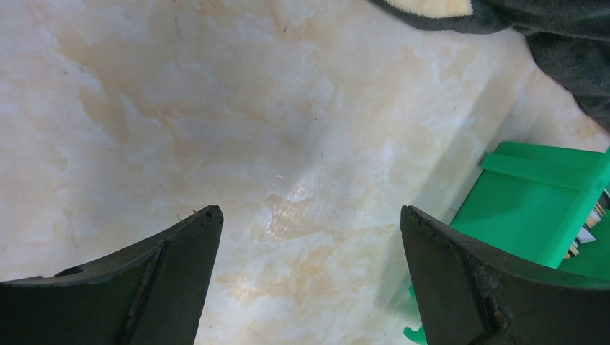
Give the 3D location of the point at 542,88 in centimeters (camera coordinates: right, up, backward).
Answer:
(20.3, 7.1, -25.9)

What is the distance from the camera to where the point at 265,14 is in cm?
16.5

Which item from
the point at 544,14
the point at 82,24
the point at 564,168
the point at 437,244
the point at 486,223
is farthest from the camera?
the point at 486,223

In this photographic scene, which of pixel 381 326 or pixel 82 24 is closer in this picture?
pixel 82 24

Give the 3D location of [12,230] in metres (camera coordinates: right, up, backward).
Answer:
(-0.134, -0.027, -0.143)

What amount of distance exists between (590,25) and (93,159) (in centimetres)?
26.3

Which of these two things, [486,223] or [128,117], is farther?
[486,223]

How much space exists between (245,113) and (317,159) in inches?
2.04

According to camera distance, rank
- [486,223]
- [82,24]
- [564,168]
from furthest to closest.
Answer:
1. [486,223]
2. [564,168]
3. [82,24]

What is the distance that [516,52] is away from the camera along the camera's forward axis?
0.239 meters

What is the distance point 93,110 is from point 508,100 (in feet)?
0.929

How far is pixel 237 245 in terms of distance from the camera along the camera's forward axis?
0.185 m

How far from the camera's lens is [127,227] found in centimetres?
16.1

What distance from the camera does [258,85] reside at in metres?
0.171

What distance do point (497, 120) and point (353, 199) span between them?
0.462ft

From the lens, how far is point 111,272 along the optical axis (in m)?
0.071

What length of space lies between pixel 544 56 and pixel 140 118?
28.7 cm

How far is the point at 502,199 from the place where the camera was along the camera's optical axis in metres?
0.224

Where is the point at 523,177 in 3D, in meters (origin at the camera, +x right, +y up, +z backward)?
(0.155, -0.004, -0.216)

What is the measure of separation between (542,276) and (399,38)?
0.559 feet

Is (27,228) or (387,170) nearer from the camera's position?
(27,228)

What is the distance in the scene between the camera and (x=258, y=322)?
0.201 metres

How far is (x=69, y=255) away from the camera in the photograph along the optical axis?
15.3 cm
